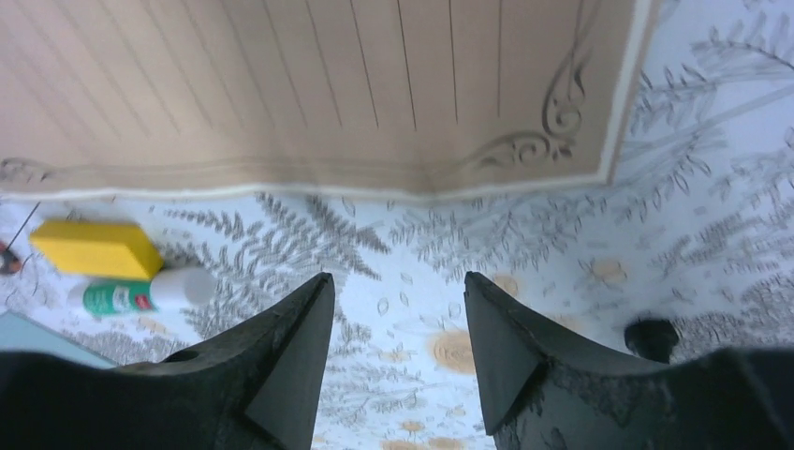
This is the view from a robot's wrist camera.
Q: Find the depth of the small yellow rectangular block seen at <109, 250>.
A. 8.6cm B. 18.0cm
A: B.
